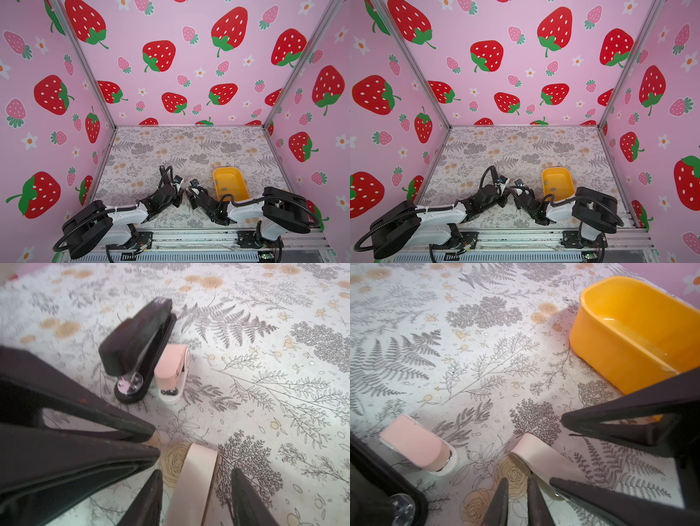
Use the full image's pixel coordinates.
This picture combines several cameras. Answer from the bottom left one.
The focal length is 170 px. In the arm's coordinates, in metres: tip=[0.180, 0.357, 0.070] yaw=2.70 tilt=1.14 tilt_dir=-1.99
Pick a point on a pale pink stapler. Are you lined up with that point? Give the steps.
Pale pink stapler: at (193, 497)
Where the gripper would land if lowered straight down: (197, 486)
Gap right in the image ≈ -0.002 m
Gap up in the image ≈ -0.005 m
Image right, in the arm's axes = (cos(yaw), sin(yaw)) = (cos(2.70), sin(2.70)) = (-0.904, 0.427)
Image up, in the arm's axes = (-sin(yaw), cos(yaw)) = (-0.427, -0.904)
Move = gap right · image right + gap up · image up = -0.002 · (-0.904, 0.427) + (-0.005) · (-0.427, -0.904) = (0.004, 0.004) m
Goal = tip + move = (0.180, 0.357) + (0.004, 0.004) = (0.184, 0.361) m
Distance to move = √(0.004² + 0.004²) = 0.006 m
Lined up (within 0.02 m)? 0.006 < 0.02, so yes
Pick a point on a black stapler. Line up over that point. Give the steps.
Black stapler: at (138, 344)
Where the gripper would land if lowered straight down: (197, 486)
Gap right in the image ≈ -0.057 m
Gap up in the image ≈ 0.116 m
Image right, in the arm's axes = (cos(yaw), sin(yaw)) = (cos(2.70), sin(2.70)) = (-0.904, 0.427)
Image up, in the arm's axes = (-sin(yaw), cos(yaw)) = (-0.427, -0.904)
Move = gap right · image right + gap up · image up = -0.057 · (-0.904, 0.427) + 0.116 · (-0.427, -0.904) = (0.002, -0.129) m
Goal = tip + move = (0.180, 0.357) + (0.002, -0.129) = (0.182, 0.228) m
Distance to move = √(0.002² + (-0.129)²) = 0.129 m
Lined up before the move (within 0.02 m)? 0.129 ≥ 0.02, so no
